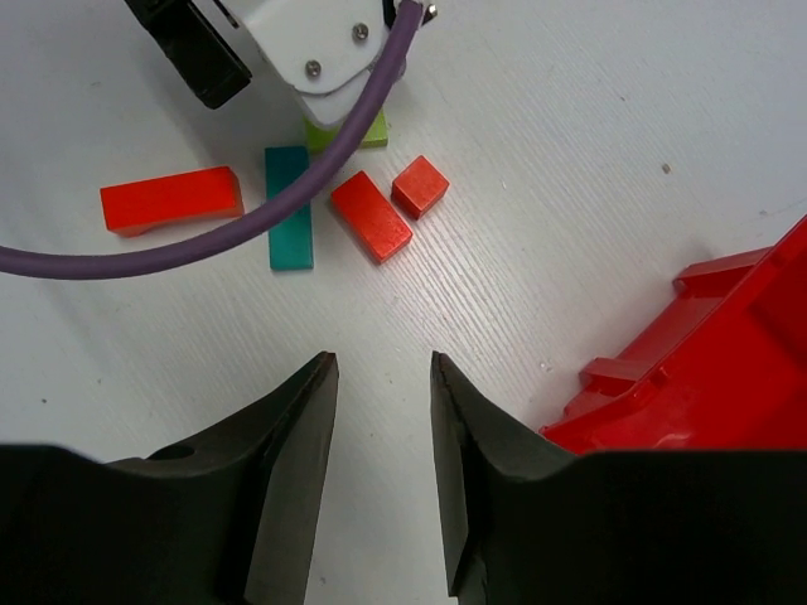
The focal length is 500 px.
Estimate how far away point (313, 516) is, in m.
0.119
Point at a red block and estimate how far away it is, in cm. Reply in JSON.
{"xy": [141, 207], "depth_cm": 28.5}
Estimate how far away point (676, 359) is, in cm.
24.4
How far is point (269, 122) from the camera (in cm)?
31.6
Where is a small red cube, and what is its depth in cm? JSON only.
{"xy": [419, 188], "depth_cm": 29.4}
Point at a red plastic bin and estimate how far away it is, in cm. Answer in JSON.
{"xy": [713, 377], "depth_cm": 32.3}
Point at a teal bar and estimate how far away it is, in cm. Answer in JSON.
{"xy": [286, 163], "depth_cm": 30.3}
